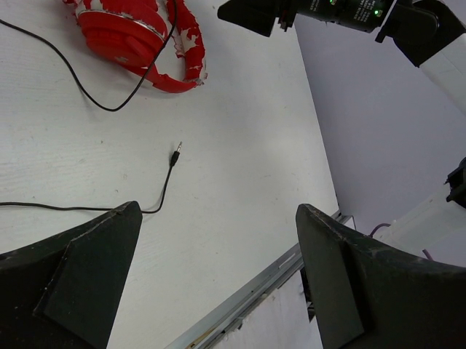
Q1. From the jaws, how far left or right is the plug at [177, 153], in centimeters?
A1. To line the gripper up with the plug at [177, 153], it needs to move 6.3 centimeters to the left.

Q2. What's the z-distance of the plug at [177, 153] from the camera, in centimeters?
A2. The depth at the plug at [177, 153] is 38.4 centimeters.

Q3. How far left or right should I steer the arm to line up with the headphones at [139, 40], in centimeters?
A3. The lateral move that lines the hand up with the headphones at [139, 40] is 8.5 centimeters to the left.

